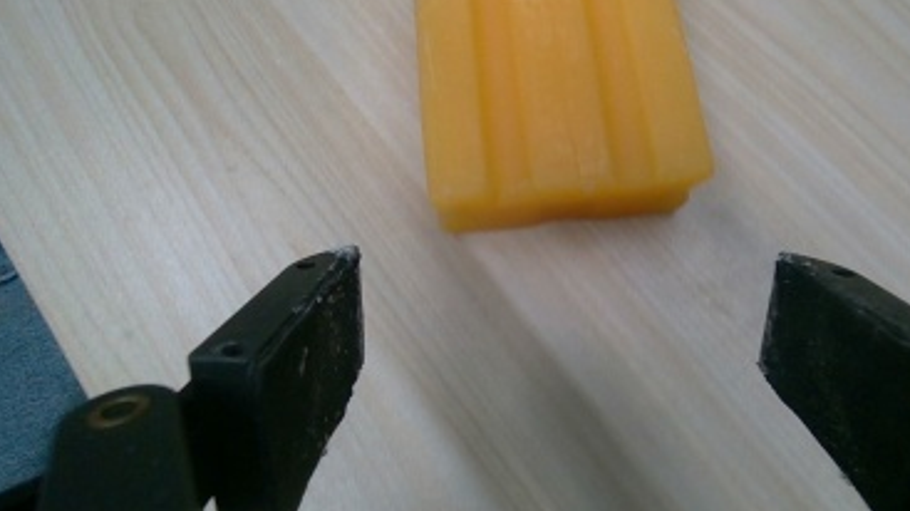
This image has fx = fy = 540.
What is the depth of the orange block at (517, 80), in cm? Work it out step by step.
Physical size: about 7.2 cm
Edge pixels: (421, 88), (690, 67)
Apparent size = sqrt((690 - 421)^2 + (88 - 67)^2) = 270 px
Distance = focal length * physical size / apparent size = 540 * 7.2 / 270 = 14.4 cm
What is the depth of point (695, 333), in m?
0.154
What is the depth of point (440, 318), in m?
0.154
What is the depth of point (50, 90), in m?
0.172
